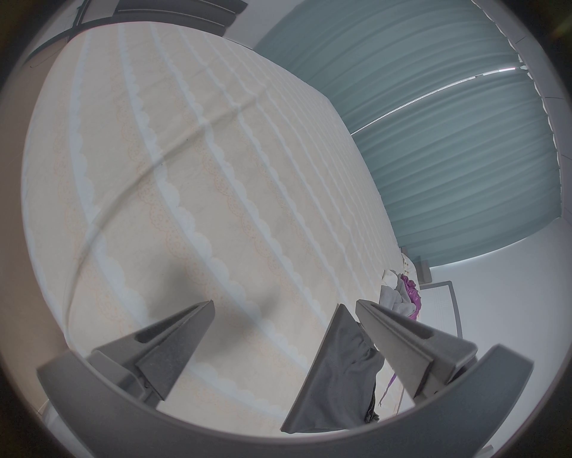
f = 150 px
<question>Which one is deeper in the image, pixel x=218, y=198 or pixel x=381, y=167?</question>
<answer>Pixel x=381, y=167.</answer>
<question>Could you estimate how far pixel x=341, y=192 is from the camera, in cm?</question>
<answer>42.7cm.</answer>
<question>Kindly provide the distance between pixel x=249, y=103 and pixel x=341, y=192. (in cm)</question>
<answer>32.6cm.</answer>
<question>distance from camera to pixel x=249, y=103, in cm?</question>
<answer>24.4cm.</answer>
